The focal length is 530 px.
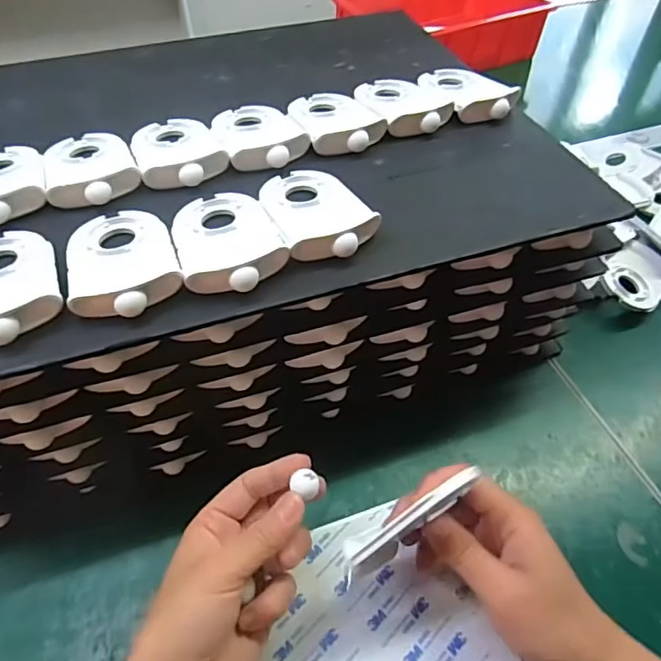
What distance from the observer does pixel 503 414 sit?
1.447ft

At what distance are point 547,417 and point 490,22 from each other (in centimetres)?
58.7

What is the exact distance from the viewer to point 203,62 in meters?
0.463

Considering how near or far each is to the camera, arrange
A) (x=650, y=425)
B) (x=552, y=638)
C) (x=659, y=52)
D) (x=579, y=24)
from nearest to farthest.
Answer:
(x=552, y=638), (x=650, y=425), (x=659, y=52), (x=579, y=24)

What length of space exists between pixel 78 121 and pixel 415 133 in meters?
0.260

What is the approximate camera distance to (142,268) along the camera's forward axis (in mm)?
284

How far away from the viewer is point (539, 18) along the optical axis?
2.461 ft

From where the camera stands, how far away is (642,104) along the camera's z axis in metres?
1.275

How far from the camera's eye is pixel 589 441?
0.425m

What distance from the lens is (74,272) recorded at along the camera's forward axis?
284 millimetres

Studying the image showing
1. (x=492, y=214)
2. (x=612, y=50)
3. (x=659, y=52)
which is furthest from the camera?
(x=612, y=50)

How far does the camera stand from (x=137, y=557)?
36.5cm

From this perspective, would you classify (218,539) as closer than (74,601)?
Yes

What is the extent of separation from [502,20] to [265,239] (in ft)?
2.119

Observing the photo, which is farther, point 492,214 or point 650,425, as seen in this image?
point 650,425

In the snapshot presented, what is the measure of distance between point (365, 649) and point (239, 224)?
26.5cm

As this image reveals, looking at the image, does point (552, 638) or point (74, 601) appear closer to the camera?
point (552, 638)

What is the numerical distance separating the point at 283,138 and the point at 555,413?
30.5cm

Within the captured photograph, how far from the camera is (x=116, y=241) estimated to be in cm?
30.6

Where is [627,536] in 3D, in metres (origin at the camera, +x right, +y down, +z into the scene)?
(0.201, 0.137, 0.380)

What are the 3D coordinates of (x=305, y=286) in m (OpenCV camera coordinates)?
(-0.015, -0.026, 0.301)

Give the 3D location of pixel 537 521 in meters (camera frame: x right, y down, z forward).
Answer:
(0.116, 0.105, 0.313)

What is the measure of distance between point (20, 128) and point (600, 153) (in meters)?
0.633
